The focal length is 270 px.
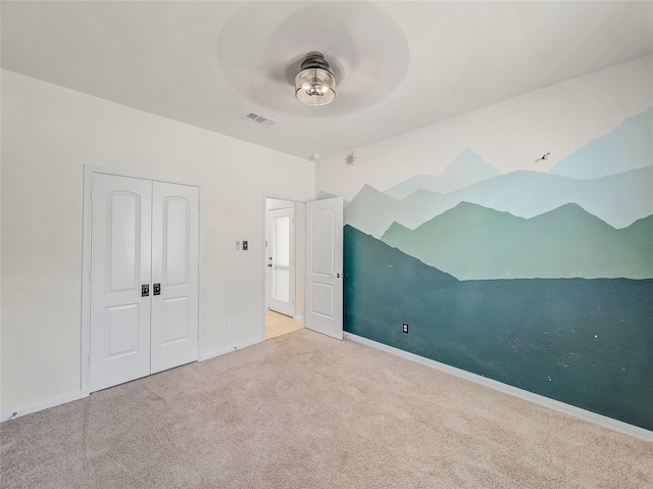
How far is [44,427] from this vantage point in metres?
2.13

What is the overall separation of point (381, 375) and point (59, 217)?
346 cm

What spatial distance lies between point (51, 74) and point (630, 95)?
183 inches

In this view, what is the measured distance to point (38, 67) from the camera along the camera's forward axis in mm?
2178

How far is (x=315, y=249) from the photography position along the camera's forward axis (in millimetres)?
4375

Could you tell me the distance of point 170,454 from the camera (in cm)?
186

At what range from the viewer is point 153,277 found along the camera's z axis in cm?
297

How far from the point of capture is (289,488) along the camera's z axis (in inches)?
63.3

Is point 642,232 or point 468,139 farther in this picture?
point 468,139

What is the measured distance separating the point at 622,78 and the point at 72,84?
15.1 ft

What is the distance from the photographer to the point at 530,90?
99.5 inches

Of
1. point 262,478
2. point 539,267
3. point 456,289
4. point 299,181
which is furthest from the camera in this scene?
point 299,181

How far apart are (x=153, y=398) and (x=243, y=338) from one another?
4.27 feet

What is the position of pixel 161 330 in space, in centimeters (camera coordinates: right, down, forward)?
(-184, 95, 304)

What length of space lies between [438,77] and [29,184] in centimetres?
356

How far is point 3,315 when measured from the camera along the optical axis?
2.20 meters

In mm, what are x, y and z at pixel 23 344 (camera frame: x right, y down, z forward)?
(-2527, 835, 2275)

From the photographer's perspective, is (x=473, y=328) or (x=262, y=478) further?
(x=473, y=328)

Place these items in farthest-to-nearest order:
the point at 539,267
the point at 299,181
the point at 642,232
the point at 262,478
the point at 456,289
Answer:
1. the point at 299,181
2. the point at 456,289
3. the point at 539,267
4. the point at 642,232
5. the point at 262,478

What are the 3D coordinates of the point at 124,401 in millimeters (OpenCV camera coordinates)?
(-1822, 1420, 2463)

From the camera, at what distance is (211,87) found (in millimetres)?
2443

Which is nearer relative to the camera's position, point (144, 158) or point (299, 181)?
point (144, 158)

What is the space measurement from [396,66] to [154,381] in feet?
12.2
